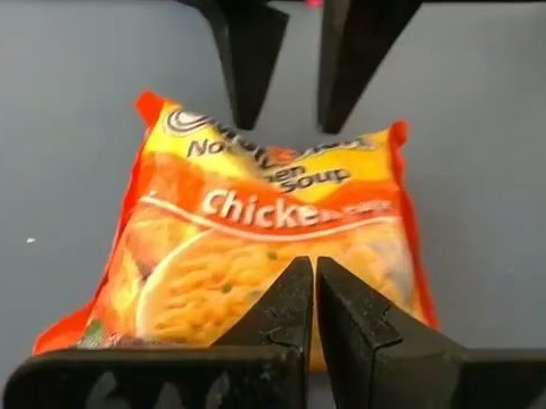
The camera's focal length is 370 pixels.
Input: What's the distance from my viewpoint to pixel (542, 57)? (in cm)
Output: 30.2 centimetres.
Input: Which is further into the scene, pixel (425, 211) or pixel (518, 120)?
Output: Pixel (518, 120).
Input: how far between pixel (397, 203) and pixel (302, 227)
(in cm)
Output: 3.6 centimetres.
Input: Camera distance of pixel (220, 247)? (in cm)
Output: 12.3 centimetres.
Input: Please determine whether pixel (302, 227) is closer to the camera than pixel (388, 116).
Output: Yes.
Input: Find the distance between pixel (397, 203) and the camera. (in cm)
Output: 13.2 centimetres.
Input: how far between pixel (388, 116) and pixel (518, 120)
(in cm)
Output: 8.7 centimetres.
Input: Kindly provide the distance between pixel (220, 247) and pixel (425, 211). (in cm)
Output: 11.7 centimetres.
